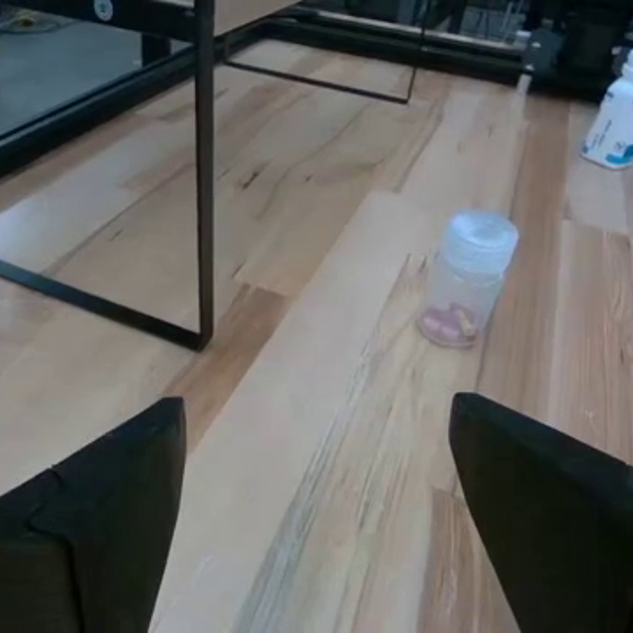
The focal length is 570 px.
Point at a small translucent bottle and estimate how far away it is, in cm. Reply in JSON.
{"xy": [480, 234], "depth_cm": 25.9}
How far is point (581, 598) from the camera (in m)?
0.07
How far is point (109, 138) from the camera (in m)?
0.45
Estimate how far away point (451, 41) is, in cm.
67.3
